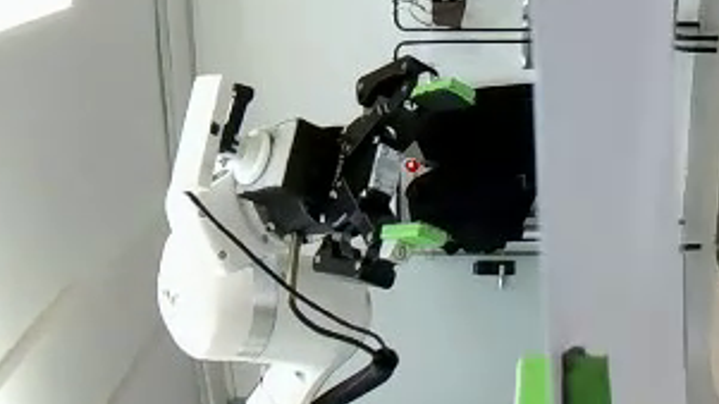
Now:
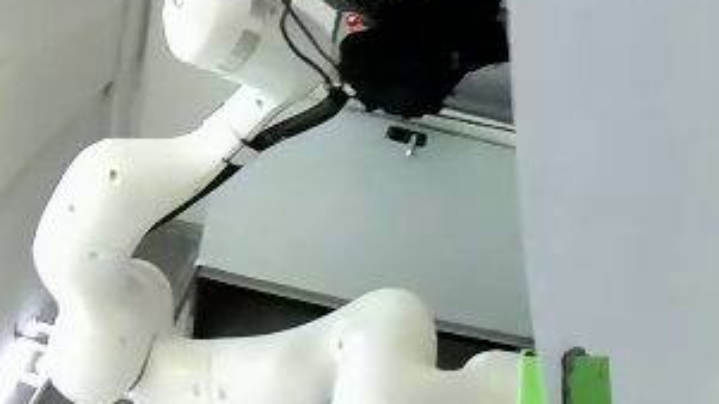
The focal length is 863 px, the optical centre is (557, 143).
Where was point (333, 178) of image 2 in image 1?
[431, 325]
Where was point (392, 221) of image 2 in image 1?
[501, 354]
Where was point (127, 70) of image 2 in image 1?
hidden
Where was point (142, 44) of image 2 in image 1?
hidden
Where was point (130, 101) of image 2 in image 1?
hidden
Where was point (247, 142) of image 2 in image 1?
out of view
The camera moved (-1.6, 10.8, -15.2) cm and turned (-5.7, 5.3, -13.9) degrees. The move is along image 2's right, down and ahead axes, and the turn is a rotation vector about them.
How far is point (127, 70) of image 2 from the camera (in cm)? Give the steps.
Same point in image 1: hidden, so can't triangulate
Depth ≈ 437.4 cm
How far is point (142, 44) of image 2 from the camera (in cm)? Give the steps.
Same point in image 1: hidden, so can't triangulate
Depth ≈ 434.8 cm
